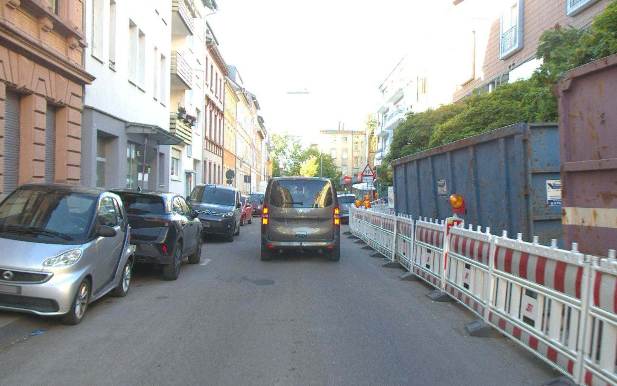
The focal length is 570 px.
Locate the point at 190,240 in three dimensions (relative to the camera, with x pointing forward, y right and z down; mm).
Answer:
(11649, -2370, 917)

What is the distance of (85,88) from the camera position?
15237 millimetres

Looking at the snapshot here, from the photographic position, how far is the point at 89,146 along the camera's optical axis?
15233 mm

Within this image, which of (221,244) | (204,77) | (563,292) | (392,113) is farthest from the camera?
(392,113)

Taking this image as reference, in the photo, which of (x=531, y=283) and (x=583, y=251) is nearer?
(x=583, y=251)

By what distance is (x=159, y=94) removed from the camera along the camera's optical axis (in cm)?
2428

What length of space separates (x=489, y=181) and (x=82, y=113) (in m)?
11.1

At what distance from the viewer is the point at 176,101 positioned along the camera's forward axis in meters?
30.6

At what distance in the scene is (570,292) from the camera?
4.84 metres

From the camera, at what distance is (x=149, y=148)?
18171 millimetres

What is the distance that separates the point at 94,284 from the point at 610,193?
5893 mm

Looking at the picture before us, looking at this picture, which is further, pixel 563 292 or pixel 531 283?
pixel 531 283

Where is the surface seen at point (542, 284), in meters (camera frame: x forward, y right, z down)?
(5.32, 2.20, 0.82)

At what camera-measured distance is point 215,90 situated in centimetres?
4206

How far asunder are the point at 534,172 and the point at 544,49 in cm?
405

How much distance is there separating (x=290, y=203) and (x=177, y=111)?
1977cm

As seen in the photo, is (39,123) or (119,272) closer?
(119,272)

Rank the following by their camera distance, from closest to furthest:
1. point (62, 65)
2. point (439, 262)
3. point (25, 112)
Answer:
1. point (439, 262)
2. point (25, 112)
3. point (62, 65)

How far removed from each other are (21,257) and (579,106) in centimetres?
607

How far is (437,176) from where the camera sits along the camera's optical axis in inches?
403

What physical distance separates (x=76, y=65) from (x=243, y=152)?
172 ft

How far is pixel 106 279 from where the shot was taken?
25.6 ft

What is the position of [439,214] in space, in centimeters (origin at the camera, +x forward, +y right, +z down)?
(1025, 236, 37)
